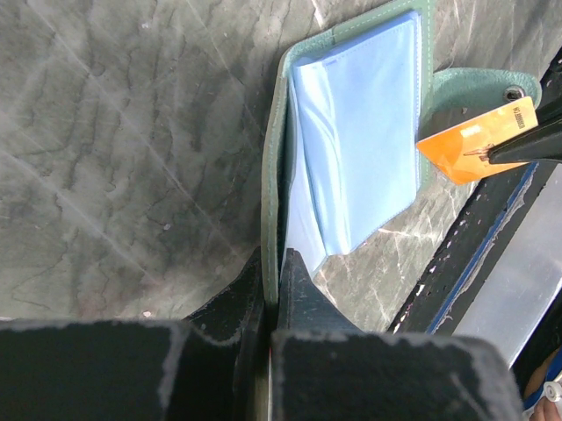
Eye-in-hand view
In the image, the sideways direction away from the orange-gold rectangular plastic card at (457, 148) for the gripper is left.
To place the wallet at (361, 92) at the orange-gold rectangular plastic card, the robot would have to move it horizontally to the right in the image.
